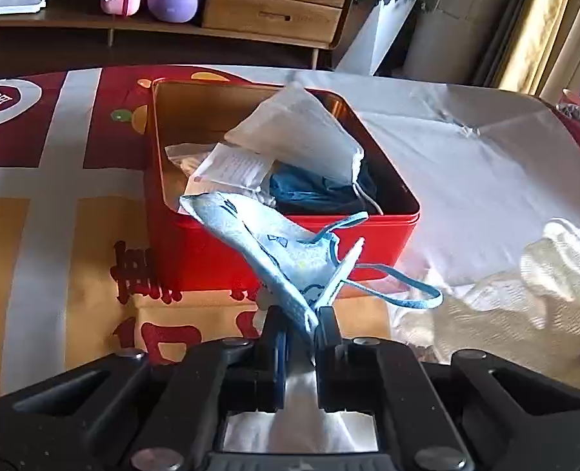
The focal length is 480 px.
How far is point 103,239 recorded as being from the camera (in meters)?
0.317

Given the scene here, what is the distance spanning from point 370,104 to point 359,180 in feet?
0.830

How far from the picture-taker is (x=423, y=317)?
1.020 ft

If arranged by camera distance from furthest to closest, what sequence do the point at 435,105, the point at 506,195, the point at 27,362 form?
1. the point at 435,105
2. the point at 506,195
3. the point at 27,362

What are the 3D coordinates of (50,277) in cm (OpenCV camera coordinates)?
(-15.2, 2.8, 28.1)

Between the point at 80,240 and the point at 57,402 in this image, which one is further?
the point at 80,240

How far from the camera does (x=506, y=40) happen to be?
5.240 ft

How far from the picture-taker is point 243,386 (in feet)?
0.298

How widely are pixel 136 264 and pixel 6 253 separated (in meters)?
0.091

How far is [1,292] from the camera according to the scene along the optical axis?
26.1 centimetres

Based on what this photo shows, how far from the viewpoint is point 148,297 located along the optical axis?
0.290 metres

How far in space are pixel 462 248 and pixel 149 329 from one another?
27.7 cm

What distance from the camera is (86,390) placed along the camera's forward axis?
81 mm

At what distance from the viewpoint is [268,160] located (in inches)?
14.58

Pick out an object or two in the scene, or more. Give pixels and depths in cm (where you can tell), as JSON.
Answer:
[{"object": "red tin box", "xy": [188, 253], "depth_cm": 28.0}, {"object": "blue cloth", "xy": [317, 186], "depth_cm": 36.7}, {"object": "light blue printed face mask", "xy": [269, 247]}, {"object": "white mask", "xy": [304, 134], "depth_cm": 37.2}]

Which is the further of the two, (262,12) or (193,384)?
(262,12)

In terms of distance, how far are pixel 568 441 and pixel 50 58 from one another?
174.1cm

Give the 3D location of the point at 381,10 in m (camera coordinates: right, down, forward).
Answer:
(0.337, -0.825, 1.619)
